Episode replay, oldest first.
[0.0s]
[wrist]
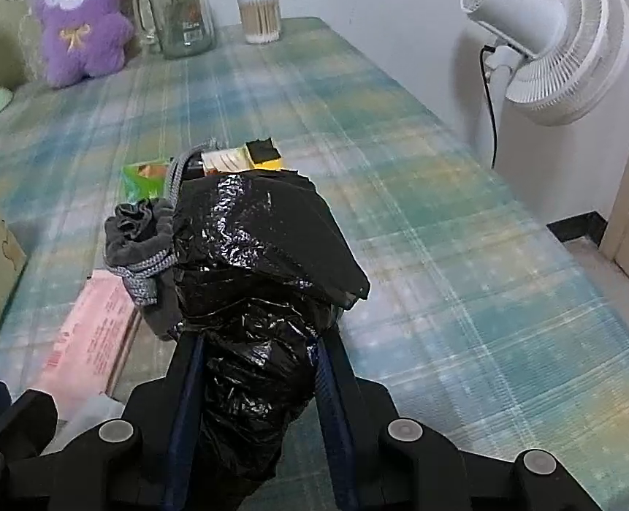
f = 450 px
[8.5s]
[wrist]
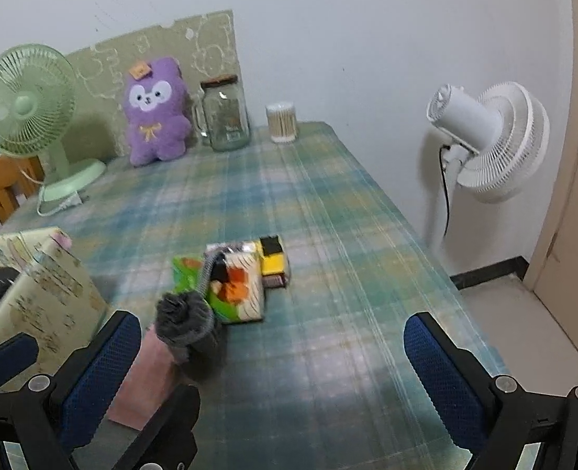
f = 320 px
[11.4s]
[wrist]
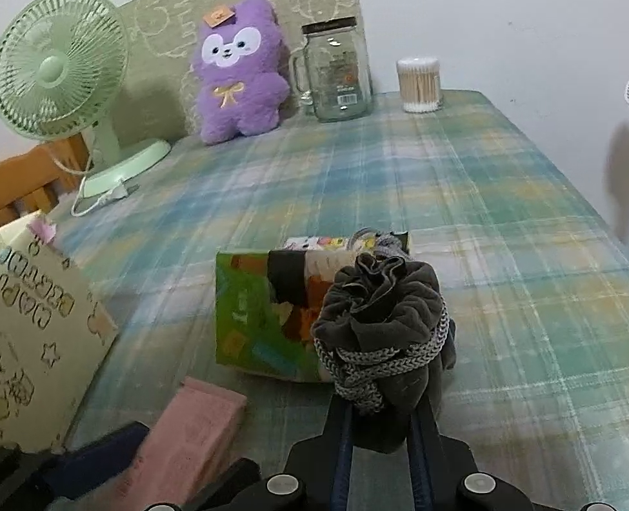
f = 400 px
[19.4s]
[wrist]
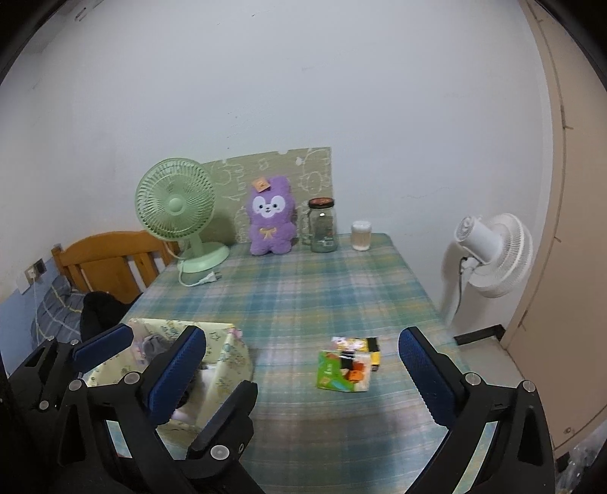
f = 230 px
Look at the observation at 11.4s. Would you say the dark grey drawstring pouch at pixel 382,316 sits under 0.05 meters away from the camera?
No.
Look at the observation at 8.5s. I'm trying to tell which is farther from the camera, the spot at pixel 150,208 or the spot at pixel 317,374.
spot at pixel 150,208
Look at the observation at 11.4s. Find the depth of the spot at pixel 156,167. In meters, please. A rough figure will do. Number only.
0.56
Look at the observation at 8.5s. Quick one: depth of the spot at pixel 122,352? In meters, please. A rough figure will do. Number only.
0.09
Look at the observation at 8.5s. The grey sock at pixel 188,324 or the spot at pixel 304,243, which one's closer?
grey sock at pixel 188,324
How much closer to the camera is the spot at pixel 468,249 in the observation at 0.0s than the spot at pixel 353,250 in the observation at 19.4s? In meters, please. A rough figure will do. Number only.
0.41
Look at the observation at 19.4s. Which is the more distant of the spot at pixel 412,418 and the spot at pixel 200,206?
spot at pixel 200,206
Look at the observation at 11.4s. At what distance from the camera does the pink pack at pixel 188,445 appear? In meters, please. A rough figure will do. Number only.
0.15
